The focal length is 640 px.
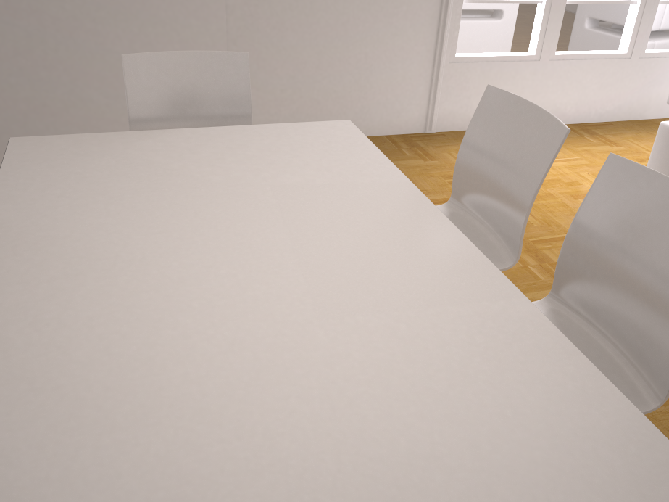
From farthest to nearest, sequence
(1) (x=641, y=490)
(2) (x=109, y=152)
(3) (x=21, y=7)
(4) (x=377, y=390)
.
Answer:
(3) (x=21, y=7) → (2) (x=109, y=152) → (4) (x=377, y=390) → (1) (x=641, y=490)

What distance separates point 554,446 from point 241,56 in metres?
1.92

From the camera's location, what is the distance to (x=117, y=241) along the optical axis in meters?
1.59

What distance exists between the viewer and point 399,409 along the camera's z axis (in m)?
1.14

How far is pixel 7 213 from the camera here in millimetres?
1679

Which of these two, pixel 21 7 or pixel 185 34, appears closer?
pixel 21 7

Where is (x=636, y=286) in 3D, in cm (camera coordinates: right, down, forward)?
(77, 9, 164)

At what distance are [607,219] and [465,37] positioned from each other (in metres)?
2.93

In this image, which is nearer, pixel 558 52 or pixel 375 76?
pixel 375 76

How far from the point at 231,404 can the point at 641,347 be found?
1.09m

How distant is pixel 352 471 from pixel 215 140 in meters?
1.46

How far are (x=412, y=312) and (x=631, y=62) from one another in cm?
426

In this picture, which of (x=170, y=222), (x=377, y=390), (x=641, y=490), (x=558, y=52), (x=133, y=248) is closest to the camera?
(x=641, y=490)

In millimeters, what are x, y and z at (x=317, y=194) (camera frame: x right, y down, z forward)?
(-51, -165, 1882)

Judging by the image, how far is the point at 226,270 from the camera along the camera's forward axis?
1499mm

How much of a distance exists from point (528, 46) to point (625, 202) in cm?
316

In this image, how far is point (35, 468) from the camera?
994mm

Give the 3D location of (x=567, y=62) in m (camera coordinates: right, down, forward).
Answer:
(1.69, -1.37, 4.61)

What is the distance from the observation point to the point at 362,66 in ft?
13.6

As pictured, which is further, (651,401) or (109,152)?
(109,152)

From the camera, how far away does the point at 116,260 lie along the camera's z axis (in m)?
1.51

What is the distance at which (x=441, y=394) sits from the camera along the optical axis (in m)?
1.18

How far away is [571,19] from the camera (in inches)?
177
